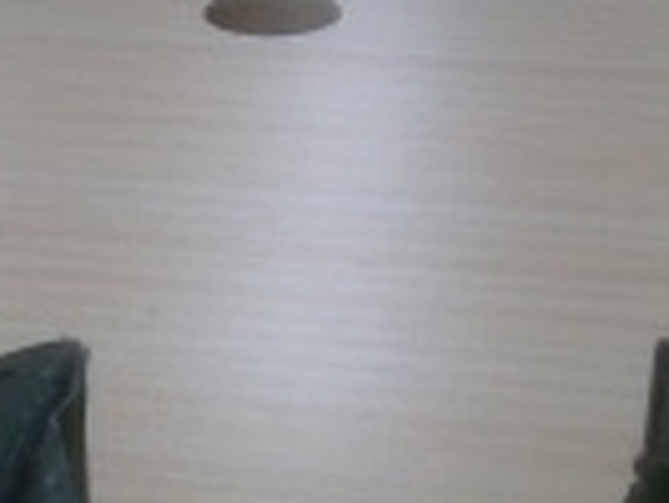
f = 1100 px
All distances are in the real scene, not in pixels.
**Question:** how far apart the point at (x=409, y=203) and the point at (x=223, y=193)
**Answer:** approx. 4.8 cm

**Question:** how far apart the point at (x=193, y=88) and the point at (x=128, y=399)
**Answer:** approx. 15.0 cm

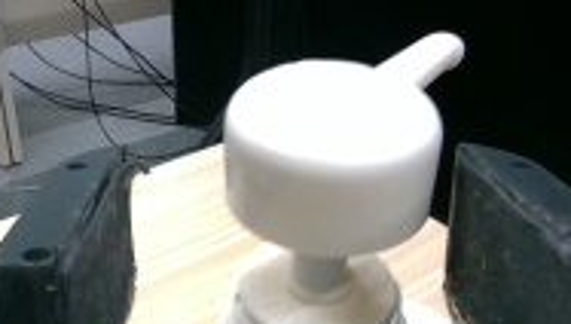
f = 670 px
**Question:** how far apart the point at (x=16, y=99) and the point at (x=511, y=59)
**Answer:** approx. 151.5 cm

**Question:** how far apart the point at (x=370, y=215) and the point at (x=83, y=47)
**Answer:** approx. 218.6 cm

